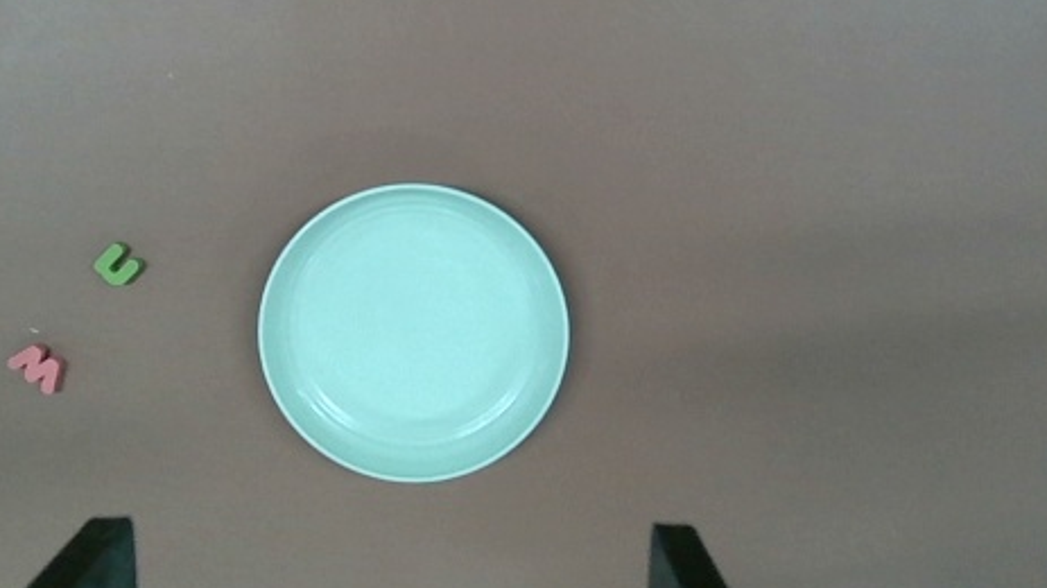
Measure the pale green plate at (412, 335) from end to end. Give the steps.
Real size ≈ 20.0 cm
Edges: (258, 333), (570, 333)
Size in the image = 570 - 258 = 312 px
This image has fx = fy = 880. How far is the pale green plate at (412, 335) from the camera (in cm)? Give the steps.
Distance from the camera = focal length · real size / size in the image = 880 · 20.0 / 312 = 56.4 cm
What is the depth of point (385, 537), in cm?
61.0
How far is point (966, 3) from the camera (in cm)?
54.4
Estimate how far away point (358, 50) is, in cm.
55.4
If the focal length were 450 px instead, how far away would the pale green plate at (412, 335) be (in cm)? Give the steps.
Distance from the camera = focal length · real size / size in the image = 450 · 20.0 / 312 = 28.8 cm
